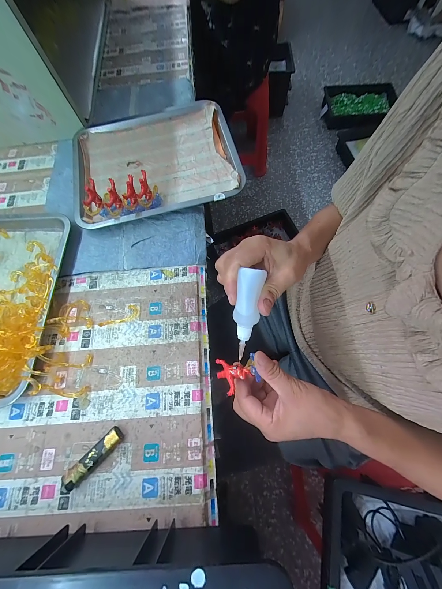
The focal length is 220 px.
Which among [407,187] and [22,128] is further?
[22,128]

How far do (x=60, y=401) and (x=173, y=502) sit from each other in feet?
0.656

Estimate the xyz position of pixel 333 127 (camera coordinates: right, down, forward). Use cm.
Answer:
(70.1, -104.3, 134.4)

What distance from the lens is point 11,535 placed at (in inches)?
9.91

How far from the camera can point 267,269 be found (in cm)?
24.5

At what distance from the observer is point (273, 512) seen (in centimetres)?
80.8

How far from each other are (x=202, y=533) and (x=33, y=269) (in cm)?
43.7

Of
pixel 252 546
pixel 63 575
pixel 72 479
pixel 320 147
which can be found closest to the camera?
pixel 63 575

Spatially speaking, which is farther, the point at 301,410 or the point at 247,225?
the point at 247,225

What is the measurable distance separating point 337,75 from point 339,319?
2.027 meters

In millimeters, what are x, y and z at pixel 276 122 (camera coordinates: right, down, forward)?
(365, -1132, 1421)

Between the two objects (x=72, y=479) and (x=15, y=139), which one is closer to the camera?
(x=72, y=479)

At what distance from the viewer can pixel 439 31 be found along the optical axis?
1471 millimetres

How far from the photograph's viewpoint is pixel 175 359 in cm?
31.5

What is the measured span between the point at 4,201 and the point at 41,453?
18.23 inches

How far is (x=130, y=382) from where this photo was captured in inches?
12.08

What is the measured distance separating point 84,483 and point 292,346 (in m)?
0.369

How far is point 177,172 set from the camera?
42.7 centimetres

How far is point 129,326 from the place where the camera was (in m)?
0.334

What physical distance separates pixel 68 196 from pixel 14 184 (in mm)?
134

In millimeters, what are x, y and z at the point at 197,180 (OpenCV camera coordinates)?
(-45, -219, 416)

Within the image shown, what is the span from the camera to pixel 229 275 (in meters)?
0.220

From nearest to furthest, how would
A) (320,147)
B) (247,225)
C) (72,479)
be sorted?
(72,479), (247,225), (320,147)
